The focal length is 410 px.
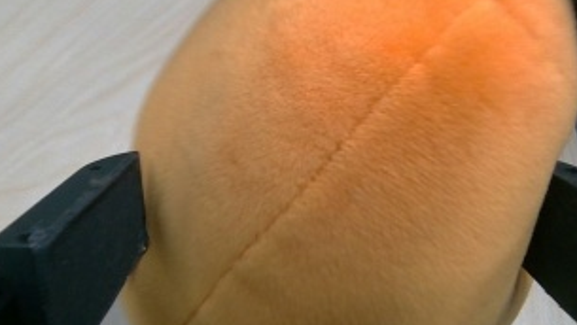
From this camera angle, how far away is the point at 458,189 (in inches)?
2.80

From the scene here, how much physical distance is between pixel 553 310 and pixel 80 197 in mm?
162

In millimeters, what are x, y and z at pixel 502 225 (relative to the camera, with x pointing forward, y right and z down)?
(75, 39, 11)

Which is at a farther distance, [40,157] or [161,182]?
[40,157]

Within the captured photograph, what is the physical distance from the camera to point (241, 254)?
0.258 ft

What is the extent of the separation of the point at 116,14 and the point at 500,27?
278 millimetres

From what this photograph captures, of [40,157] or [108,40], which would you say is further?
[108,40]

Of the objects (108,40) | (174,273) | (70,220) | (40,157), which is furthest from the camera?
(108,40)

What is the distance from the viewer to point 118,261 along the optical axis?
0.258ft

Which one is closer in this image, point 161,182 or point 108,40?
point 161,182

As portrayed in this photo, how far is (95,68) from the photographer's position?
23.9 centimetres

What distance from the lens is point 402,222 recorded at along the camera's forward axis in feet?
0.237

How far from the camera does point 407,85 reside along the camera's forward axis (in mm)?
69

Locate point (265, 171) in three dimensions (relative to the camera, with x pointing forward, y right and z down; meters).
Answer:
(0.076, -0.004, 0.001)

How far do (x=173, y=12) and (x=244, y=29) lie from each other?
0.234 m

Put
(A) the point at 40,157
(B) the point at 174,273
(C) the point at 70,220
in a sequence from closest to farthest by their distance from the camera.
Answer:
(C) the point at 70,220, (B) the point at 174,273, (A) the point at 40,157

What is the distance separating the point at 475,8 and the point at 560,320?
0.133m

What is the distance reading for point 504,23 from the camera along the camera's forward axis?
0.221 feet

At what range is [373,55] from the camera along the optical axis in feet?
0.229

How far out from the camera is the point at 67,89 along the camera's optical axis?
0.737 feet

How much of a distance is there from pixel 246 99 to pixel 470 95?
0.039 m

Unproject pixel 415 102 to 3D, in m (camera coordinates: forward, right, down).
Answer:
(0.070, 0.022, -0.010)

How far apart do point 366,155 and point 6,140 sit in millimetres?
196
